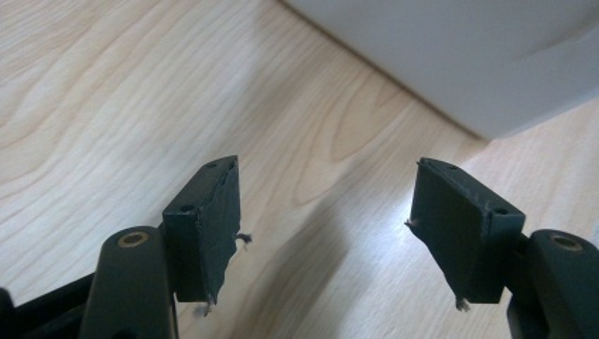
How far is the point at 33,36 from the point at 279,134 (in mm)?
124

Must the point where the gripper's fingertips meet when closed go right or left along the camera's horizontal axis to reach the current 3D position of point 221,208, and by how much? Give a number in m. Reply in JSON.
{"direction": "left", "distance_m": 0.031}

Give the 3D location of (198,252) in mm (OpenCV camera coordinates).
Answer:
(-23, 19, 71)

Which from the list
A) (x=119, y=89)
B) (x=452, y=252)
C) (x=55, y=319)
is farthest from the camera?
(x=119, y=89)

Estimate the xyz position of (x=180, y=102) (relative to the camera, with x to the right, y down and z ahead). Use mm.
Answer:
(-56, -32, 143)

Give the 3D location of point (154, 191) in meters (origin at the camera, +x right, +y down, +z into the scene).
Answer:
(-0.061, 0.009, 0.130)

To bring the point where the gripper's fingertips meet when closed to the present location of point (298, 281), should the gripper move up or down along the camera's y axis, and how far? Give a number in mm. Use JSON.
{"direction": "down", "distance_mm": 39}

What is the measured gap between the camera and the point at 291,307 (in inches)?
4.82

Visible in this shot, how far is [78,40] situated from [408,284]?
0.622 ft

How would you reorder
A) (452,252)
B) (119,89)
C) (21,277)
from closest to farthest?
(452,252), (21,277), (119,89)

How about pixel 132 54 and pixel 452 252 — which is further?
pixel 132 54

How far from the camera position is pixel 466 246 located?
0.075 metres

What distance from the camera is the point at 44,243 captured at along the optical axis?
4.63 inches

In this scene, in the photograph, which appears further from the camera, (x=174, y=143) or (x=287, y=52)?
(x=287, y=52)

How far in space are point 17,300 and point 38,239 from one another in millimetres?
22

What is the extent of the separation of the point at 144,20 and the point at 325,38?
9.4 cm

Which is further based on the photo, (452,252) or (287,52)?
(287,52)

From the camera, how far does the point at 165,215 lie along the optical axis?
0.069 meters

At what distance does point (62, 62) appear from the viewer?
0.463 feet

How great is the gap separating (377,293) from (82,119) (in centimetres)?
14.9

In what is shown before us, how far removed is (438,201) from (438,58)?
7.9 centimetres

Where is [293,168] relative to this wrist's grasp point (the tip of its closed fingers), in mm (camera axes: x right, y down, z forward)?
(-13, -8, 27)

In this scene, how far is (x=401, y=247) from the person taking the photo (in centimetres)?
13.6

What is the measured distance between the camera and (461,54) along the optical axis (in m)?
0.128

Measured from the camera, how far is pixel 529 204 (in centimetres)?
15.2

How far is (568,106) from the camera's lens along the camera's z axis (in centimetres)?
12.0

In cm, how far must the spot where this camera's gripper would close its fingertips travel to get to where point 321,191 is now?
2.6
